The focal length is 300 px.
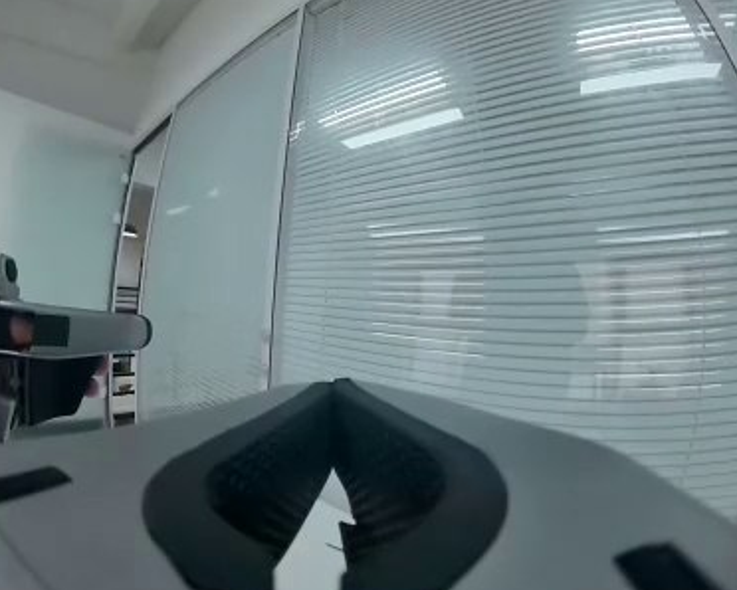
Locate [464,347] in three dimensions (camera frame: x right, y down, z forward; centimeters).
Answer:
(17.3, 9.7, 54.4)

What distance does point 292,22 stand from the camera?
834 millimetres

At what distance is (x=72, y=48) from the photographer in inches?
46.81

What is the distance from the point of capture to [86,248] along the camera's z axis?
159.9cm

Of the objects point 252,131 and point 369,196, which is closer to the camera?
point 369,196

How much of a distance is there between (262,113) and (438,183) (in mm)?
716

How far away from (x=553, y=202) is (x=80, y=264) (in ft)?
8.584

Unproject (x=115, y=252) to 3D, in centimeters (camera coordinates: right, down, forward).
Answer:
(-189.9, -25.0, 178.3)

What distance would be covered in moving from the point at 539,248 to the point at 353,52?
73.2 cm

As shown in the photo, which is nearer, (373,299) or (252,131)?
(373,299)

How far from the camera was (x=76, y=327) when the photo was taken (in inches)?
5.05

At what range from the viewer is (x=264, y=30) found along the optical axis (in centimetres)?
89.0

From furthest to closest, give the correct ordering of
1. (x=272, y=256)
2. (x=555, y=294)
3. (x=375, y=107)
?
1. (x=272, y=256)
2. (x=375, y=107)
3. (x=555, y=294)

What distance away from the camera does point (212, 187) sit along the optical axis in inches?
39.36

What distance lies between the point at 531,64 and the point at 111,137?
8.935ft

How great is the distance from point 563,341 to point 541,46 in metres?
0.570

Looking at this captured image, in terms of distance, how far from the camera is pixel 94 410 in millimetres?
1704

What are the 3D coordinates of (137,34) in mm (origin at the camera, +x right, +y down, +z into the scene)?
(-1899, -2111, 1444)

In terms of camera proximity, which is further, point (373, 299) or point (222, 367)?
point (222, 367)

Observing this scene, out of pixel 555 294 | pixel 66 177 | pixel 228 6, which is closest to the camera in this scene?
pixel 555 294

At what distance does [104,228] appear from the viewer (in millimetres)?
1690

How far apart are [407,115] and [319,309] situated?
0.503 meters

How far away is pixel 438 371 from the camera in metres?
0.565
